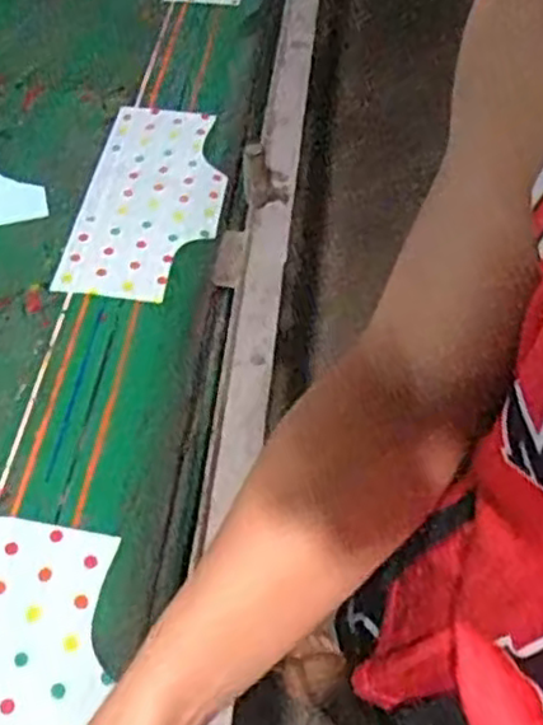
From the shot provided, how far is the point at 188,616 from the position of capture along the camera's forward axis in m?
0.40

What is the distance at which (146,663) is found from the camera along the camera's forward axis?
39.6 centimetres

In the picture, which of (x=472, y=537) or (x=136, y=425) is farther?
(x=136, y=425)

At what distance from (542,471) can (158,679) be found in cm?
19.4

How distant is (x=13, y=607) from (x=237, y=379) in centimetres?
24.7

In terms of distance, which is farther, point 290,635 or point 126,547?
point 126,547

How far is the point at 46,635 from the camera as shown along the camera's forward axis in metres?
0.54

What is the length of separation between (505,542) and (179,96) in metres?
0.64

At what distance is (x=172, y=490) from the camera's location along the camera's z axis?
0.61m

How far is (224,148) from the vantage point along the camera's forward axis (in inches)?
34.36

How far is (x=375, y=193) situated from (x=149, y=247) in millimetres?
235

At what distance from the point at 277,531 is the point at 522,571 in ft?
0.43

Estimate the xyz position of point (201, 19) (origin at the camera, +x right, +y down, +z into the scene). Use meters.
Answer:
(-0.090, -0.439, 1.016)

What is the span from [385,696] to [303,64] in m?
0.70

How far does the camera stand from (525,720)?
452mm

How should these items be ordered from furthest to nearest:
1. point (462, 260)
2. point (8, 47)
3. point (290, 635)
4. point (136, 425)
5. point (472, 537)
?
point (8, 47), point (136, 425), point (472, 537), point (290, 635), point (462, 260)

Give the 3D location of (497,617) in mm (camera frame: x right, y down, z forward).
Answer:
(113, 129, 455)

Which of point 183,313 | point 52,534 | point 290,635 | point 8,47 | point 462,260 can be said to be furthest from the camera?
point 8,47

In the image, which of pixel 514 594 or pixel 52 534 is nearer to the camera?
pixel 514 594

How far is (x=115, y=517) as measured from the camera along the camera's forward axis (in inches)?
23.30

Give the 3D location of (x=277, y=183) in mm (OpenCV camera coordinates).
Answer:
(4, -186, 845)

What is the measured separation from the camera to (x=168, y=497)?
0.61 meters

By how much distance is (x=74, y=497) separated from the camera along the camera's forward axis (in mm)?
600
